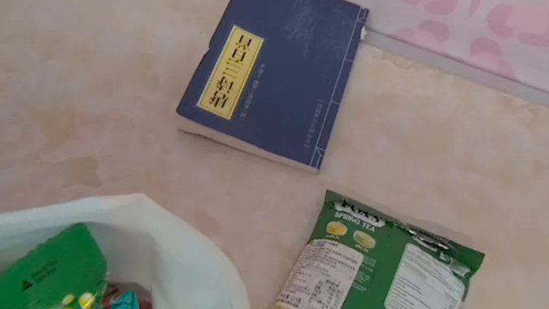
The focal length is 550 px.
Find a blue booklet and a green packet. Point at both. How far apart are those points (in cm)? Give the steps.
Blue booklet: pixel (265, 91), depth ≈ 48.7 cm
Green packet: pixel (378, 277), depth ≈ 40.1 cm
Difference in the image plane ≈ 16.9 cm
Depth difference = 48.7 - 40.1 = 8.6 cm
Total distance = √(difference in the image plane² + depth difference²) = √(16.9² + 8.6²) = 19.0 cm
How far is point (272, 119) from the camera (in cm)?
47.7
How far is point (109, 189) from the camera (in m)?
0.443
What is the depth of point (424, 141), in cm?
49.9
